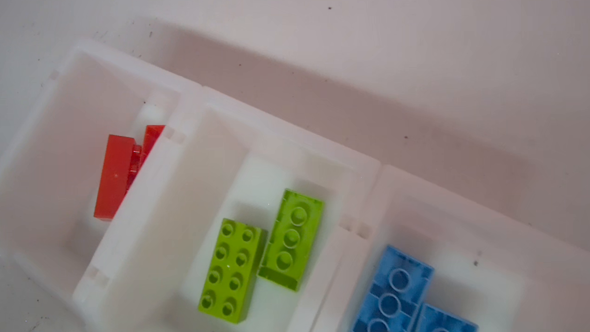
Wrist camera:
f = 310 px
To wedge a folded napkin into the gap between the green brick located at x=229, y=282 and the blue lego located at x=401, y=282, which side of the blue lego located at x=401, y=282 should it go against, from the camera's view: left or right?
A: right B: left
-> B
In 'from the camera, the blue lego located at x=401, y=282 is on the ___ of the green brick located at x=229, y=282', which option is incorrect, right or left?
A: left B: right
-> A
